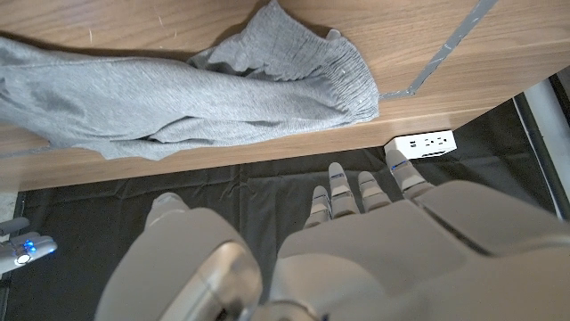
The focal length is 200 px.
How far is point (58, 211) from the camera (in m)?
0.62
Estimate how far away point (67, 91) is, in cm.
21.1
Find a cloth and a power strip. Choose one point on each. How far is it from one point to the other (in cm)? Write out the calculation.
Cloth: at (278, 84), depth: about 20.3 cm
Power strip: at (430, 144), depth: about 50.4 cm
Gap across the image: about 37.8 cm
Depth gap = 50.4 - 20.3 = 30.1 cm
Total distance = sqrt(gap across the image^2 + depth gap^2) = sqrt(37.8^2 + 30.1^2) = 48.3 cm
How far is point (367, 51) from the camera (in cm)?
23.1
